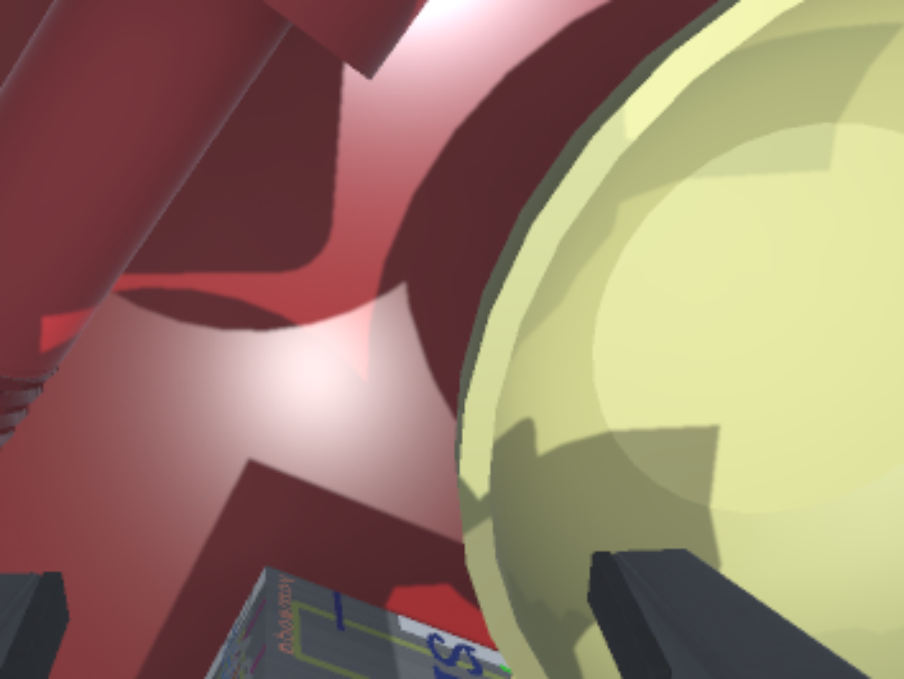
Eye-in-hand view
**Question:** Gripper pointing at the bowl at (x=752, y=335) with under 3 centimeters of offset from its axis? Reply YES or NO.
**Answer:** NO.

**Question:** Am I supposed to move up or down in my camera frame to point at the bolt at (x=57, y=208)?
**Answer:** Up.

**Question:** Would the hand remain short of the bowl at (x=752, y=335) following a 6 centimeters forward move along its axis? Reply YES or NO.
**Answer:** NO.

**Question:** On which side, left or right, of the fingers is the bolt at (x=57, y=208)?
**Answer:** Left.

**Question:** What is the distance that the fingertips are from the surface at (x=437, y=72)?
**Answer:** Roughly 6.1 centimeters.

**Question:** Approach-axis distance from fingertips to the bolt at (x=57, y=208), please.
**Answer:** Roughly 1.4 centimeters.

